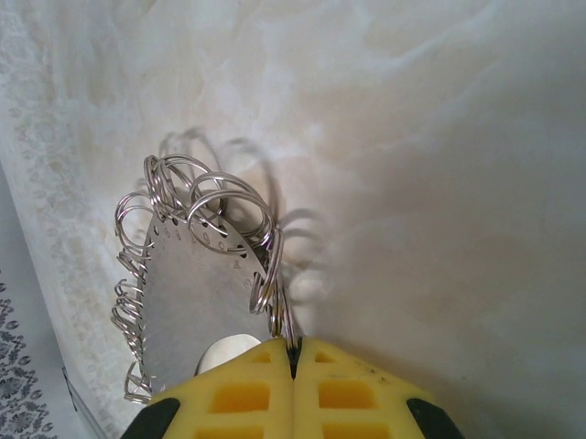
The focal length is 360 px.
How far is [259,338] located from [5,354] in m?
0.590

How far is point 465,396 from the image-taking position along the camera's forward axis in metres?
0.070

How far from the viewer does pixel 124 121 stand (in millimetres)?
153

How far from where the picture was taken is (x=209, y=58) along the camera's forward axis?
0.100 m

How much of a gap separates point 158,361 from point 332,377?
0.483 ft

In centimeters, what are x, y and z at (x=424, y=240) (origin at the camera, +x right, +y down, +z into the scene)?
(2.5, 0.3, 6.8)

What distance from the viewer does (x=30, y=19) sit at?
0.211 m

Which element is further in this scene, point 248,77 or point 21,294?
point 21,294

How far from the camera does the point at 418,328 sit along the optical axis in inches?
2.92

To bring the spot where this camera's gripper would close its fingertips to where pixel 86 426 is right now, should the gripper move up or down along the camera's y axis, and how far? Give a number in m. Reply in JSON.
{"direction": "down", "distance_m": 0.264}

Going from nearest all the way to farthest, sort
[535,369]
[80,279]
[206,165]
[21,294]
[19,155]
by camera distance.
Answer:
1. [535,369]
2. [206,165]
3. [80,279]
4. [19,155]
5. [21,294]

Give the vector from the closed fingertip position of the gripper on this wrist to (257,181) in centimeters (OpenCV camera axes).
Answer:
(-1.0, -4.7, 0.6)

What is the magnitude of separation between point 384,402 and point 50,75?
249mm

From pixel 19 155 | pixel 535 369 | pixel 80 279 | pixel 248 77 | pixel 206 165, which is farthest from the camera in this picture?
pixel 19 155

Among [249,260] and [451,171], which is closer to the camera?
[451,171]

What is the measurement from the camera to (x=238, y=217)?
0.110 m

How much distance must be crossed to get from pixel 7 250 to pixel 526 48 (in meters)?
0.641

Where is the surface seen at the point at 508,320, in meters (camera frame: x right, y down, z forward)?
(0.037, 0.017, 0.061)

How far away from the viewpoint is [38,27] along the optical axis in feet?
0.668

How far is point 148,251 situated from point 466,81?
0.140 meters

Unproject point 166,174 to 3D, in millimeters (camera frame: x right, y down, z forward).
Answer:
(-47, -18, 132)

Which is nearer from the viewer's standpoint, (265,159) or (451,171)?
(451,171)

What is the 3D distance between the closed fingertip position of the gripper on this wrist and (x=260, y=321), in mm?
23

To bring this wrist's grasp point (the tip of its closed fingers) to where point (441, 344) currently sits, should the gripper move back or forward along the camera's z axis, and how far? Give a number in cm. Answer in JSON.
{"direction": "back", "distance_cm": 2.2}

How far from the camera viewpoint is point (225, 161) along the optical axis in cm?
10.7

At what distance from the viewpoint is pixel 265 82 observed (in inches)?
3.44

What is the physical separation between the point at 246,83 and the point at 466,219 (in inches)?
2.46
